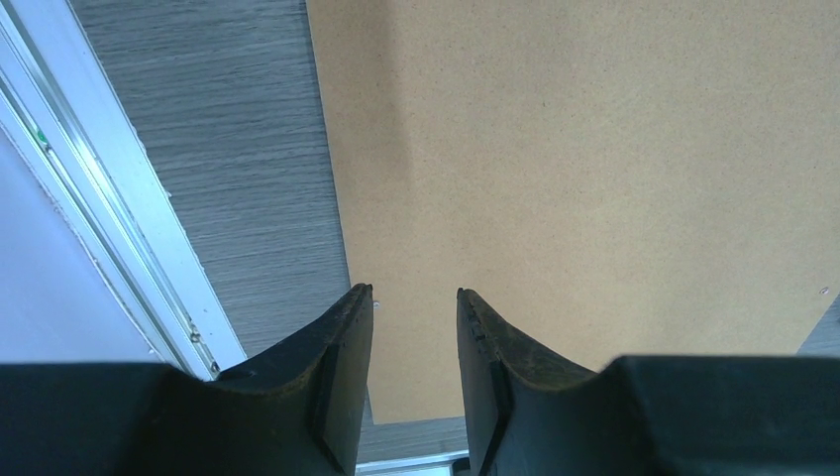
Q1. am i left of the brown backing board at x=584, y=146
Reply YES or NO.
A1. YES

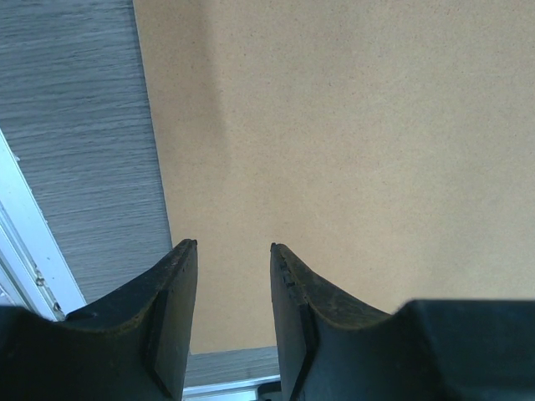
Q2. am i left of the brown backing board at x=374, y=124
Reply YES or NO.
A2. YES

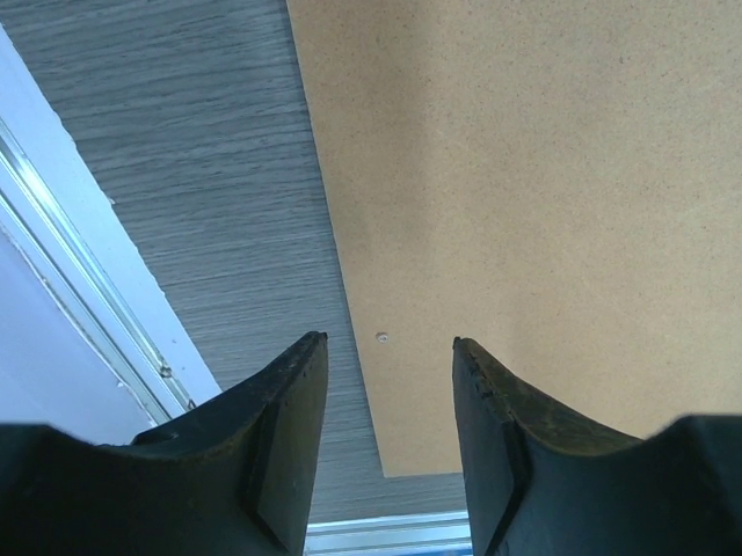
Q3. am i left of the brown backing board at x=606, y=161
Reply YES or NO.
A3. YES

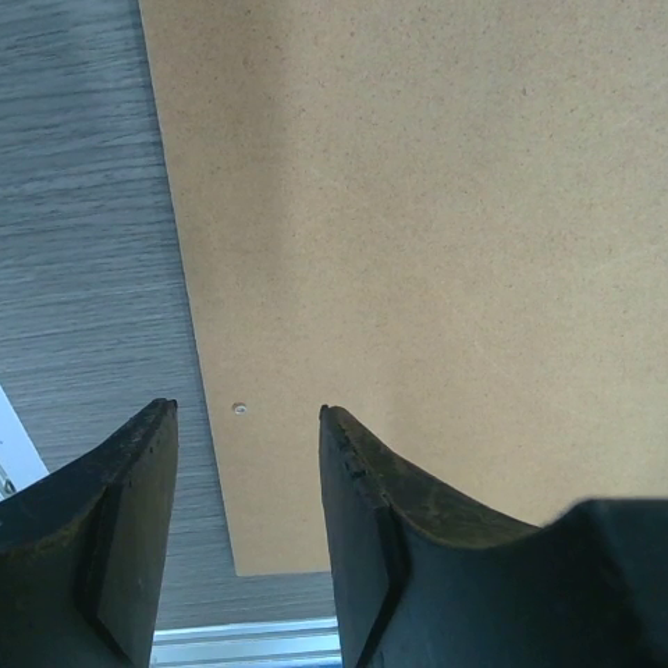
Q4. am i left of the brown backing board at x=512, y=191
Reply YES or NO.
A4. YES

